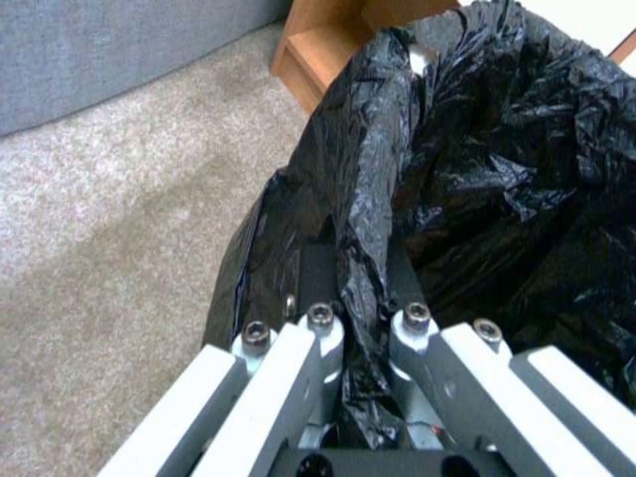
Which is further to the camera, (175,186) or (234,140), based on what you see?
(234,140)

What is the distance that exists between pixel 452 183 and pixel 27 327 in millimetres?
372

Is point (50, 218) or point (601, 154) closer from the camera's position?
point (601, 154)

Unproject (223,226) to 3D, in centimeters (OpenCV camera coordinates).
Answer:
(-12.7, -1.2, 43.6)

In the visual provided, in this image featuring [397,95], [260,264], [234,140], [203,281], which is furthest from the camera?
[234,140]

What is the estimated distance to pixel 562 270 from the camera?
0.205 m

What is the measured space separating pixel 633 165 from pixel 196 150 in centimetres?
45.1

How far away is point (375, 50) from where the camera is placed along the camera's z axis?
0.127 meters

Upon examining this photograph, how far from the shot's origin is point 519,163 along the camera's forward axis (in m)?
0.184

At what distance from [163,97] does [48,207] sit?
0.190 m

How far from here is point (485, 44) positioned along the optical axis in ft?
0.480

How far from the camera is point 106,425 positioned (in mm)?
294

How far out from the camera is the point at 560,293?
209 millimetres

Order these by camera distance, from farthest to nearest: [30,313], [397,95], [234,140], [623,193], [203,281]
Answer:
[234,140] → [203,281] → [30,313] → [623,193] → [397,95]

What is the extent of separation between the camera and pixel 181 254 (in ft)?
1.285

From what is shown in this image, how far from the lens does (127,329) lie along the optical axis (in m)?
0.332

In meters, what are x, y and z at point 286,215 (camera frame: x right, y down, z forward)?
(-0.014, -0.008, 0.149)

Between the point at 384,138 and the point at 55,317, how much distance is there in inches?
13.68

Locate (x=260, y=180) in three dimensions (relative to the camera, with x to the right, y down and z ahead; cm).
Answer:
(-8.8, -6.6, 49.7)

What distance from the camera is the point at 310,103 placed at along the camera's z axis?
60.7cm

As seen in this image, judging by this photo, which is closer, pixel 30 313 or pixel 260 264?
pixel 260 264

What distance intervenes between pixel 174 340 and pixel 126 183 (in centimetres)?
15.8

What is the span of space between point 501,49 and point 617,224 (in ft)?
0.355
